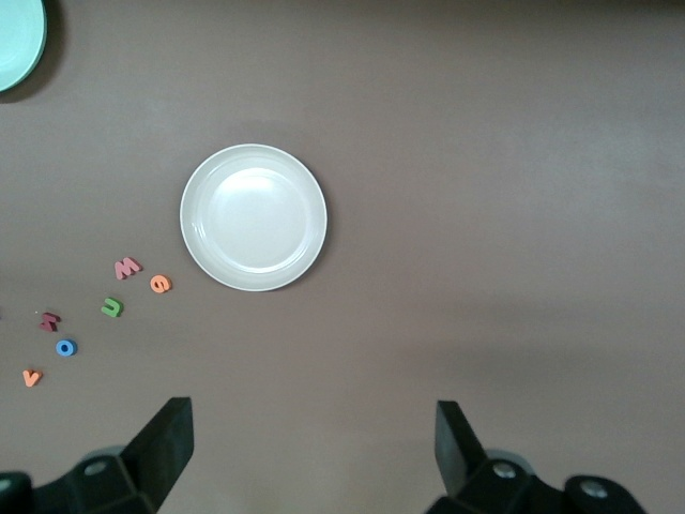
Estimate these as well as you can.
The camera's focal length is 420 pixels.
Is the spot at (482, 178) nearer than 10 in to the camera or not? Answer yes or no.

no

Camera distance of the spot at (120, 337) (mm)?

612 mm

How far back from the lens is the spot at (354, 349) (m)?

0.61 m

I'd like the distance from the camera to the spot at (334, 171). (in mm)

573 mm

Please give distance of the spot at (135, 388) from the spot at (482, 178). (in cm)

60 cm

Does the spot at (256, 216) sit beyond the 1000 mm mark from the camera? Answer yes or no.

no

